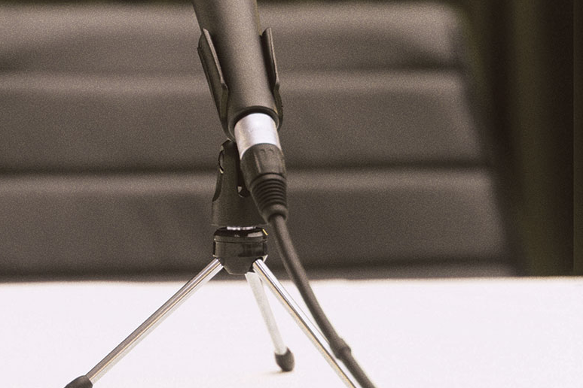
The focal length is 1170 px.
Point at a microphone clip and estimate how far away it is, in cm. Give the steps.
Position in the image: (221, 83)
Endpoints: (199, 37), (280, 125)
Span in the image = √((280 - 199)² + (125 - 37)²) = 120 px
Actual span ≈ 5.5 cm
Depth = focal length × actual span / span in the image = 1170 × 5.5 / 120 = 53.6 cm
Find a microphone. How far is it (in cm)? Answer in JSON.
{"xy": [231, 29], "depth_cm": 54.6}
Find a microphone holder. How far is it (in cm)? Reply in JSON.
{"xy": [235, 260], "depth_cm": 56.7}
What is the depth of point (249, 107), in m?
0.523
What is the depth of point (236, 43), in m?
0.541
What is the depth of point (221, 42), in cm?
54.6
